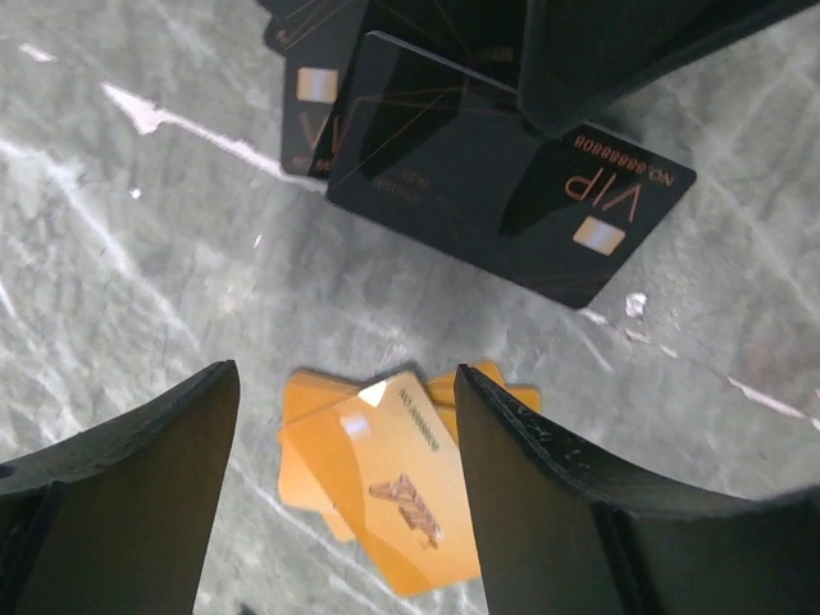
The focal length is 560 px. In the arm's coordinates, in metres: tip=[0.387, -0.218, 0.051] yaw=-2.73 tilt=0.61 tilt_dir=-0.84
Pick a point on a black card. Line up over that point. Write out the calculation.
Black card: at (540, 208)
Going straight down, the gripper lands at: (373, 329)
Error right in the picture ≈ 0.047 m
Error up in the picture ≈ 0.043 m
Picture right, in the arm's axes = (cos(yaw), sin(yaw)) = (cos(-2.73), sin(-2.73)) = (-0.916, -0.400)
Picture up, in the arm's axes = (-sin(yaw), cos(yaw)) = (0.400, -0.916)
Move = error right * picture right + error up * picture up = 0.047 * (-0.916, -0.400) + 0.043 * (0.400, -0.916) = (-0.026, -0.058) m
Goal = tip + move = (0.387, -0.218) + (-0.026, -0.058) = (0.361, -0.276) m
Length of the move = sqrt((-0.026)^2 + (-0.058)^2) = 0.064 m
Lined up before moving (within 0.02 m)? 0.064 >= 0.02, so no
